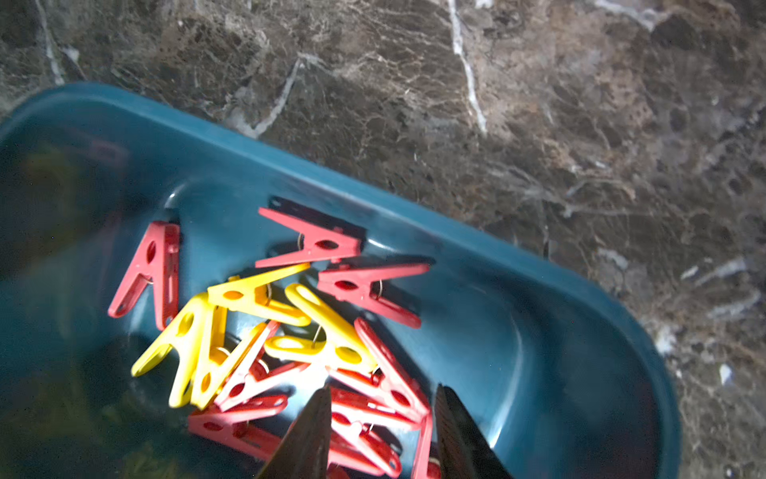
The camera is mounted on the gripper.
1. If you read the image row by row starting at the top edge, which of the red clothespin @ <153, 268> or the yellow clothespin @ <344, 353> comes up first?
The red clothespin.
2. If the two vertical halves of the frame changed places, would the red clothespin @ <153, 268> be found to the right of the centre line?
Yes.
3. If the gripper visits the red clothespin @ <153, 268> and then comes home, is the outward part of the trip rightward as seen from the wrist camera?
No.
